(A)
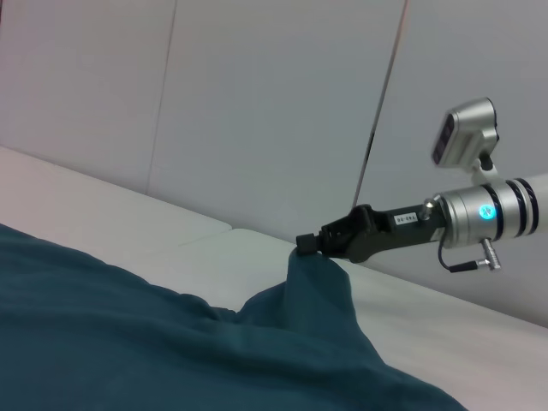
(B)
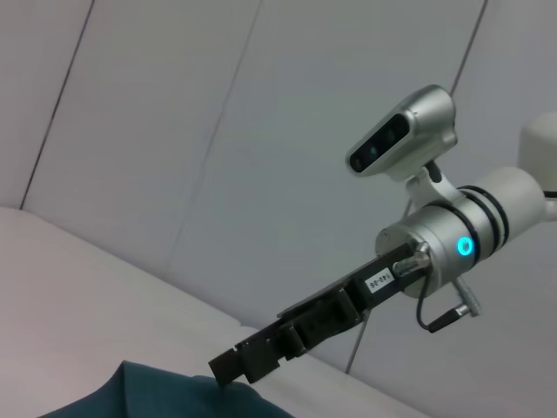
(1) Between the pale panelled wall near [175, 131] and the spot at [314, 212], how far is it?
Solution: 13.1 in.
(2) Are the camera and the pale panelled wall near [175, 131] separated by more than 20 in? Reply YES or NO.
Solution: YES.
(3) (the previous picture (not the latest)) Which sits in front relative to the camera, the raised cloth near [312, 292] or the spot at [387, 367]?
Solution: The spot at [387, 367].
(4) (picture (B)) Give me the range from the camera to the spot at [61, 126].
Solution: 45.2 in.
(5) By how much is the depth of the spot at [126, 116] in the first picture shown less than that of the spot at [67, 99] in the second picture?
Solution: 6.4 in.
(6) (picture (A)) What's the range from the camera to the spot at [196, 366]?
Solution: 16.5 in.
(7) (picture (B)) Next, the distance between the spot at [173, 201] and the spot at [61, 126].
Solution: 13.1 in.
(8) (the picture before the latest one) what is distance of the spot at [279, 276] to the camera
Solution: 27.7 in.
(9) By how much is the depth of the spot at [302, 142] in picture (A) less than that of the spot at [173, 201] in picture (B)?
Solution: 6.4 in.
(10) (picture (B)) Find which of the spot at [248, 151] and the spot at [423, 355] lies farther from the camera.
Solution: The spot at [248, 151].
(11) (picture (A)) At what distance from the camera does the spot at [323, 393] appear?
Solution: 16.5 in.
